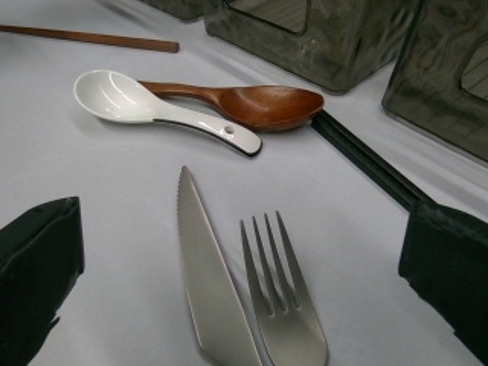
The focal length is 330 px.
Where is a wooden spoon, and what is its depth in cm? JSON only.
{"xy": [270, 109], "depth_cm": 20.1}
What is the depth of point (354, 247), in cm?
15.1
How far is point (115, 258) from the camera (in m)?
0.160
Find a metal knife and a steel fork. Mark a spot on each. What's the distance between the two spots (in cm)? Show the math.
Metal knife: pixel (226, 342), depth: about 12.8 cm
Steel fork: pixel (287, 316), depth: about 13.3 cm
Gap in the image plane: about 2.6 cm
Depth gap = 13.3 - 12.8 = 0.5 cm
Straight-line distance = sqrt(gap in the image plane^2 + depth gap^2) = sqrt(2.6^2 + 0.5^2) = 2.6 cm
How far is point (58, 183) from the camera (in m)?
0.197
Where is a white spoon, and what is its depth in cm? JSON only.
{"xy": [112, 95], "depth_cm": 23.0}
